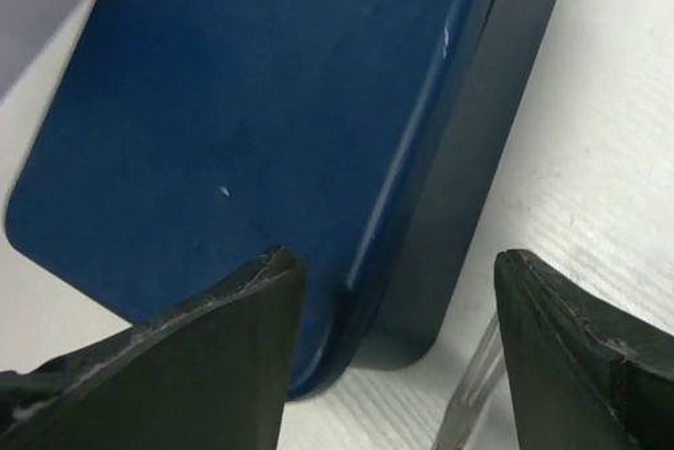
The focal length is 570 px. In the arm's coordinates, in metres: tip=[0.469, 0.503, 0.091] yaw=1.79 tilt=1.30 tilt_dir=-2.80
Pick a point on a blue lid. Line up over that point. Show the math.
Blue lid: at (264, 62)
Spot straight below the gripper: (476, 303)
Error right in the picture ≈ -0.050 m
Error up in the picture ≈ 0.075 m
Picture right, in the arm's axes = (cos(yaw), sin(yaw)) = (cos(1.79), sin(1.79)) = (-0.217, 0.976)
Picture up, in the arm's axes = (-sin(yaw), cos(yaw)) = (-0.976, -0.217)
Move = error right × picture right + error up × picture up = -0.050 × (-0.217, 0.976) + 0.075 × (-0.976, -0.217) = (-0.062, -0.065) m
New position = tip + move = (0.469, 0.503) + (-0.062, -0.065) = (0.407, 0.438) m
Distance to move = √((-0.062)² + (-0.065)²) = 0.090 m
Lined up before moving (within 0.02 m)? 0.090 ≥ 0.02, so no
